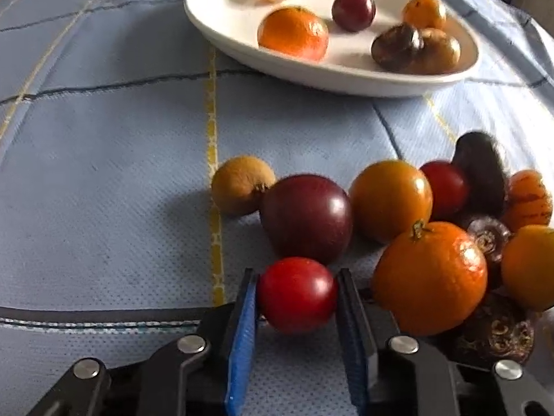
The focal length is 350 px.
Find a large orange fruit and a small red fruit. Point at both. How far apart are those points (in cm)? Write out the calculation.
Large orange fruit: pixel (430, 271), depth ≈ 11.1 cm
Small red fruit: pixel (296, 292), depth ≈ 10.8 cm
Gap in the image plane ≈ 4.7 cm
Depth gap = 11.1 - 10.8 = 0.3 cm
Total distance = sqrt(gap in the image plane^2 + depth gap^2) = sqrt(4.7^2 + 0.3^2) = 4.7 cm
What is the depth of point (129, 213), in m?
0.154
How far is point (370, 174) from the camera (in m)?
0.151
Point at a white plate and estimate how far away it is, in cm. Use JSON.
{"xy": [224, 7], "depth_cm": 28.1}
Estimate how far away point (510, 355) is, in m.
0.110
